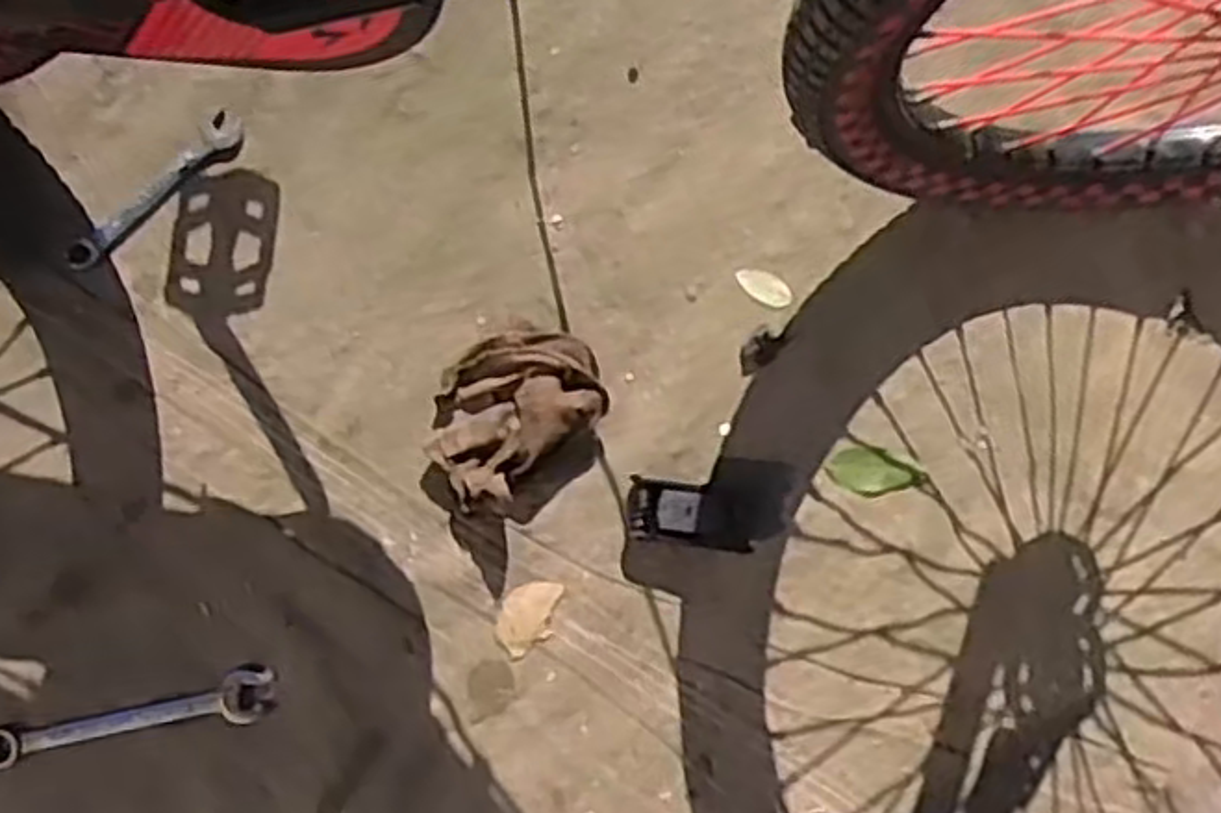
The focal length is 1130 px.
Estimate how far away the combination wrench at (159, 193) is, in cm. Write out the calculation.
Opposite edges: (78, 270), (240, 120)
Actual size parallel to the image plane ~ 15.0 cm
Size in pixels = sqrt((240 - 78)**2 + (270 - 120)**2) = 221 px
Distance = focal length * actual size / size in pixels = 1130 * 15.0 / 221 = 76.7 cm
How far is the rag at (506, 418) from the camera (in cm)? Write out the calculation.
Opposite edges: (447, 480), (588, 346)
Actual size parallel to the image plane ~ 12.9 cm
Size in pixels = sqrt((588 - 447)**2 + (480 - 346)**2) = 195 px
Distance = focal length * actual size / size in pixels = 1130 * 12.9 / 195 = 74.8 cm
